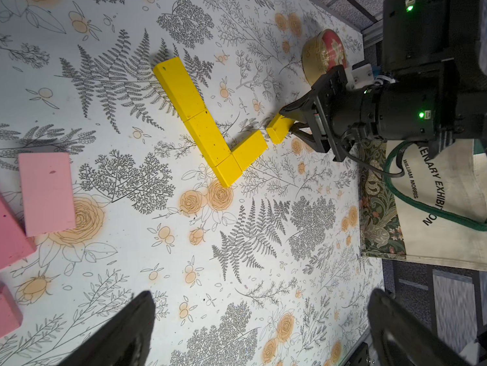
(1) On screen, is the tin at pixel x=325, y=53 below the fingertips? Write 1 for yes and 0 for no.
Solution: 0
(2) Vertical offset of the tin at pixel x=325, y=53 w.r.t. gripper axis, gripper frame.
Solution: 92mm up
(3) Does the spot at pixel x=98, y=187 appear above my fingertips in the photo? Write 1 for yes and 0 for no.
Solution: 1
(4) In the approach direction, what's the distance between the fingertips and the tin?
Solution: 383mm
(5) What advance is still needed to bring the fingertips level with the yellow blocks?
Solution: 195mm
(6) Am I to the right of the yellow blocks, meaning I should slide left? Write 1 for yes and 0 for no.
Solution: 1
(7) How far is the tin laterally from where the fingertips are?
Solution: 121mm to the right
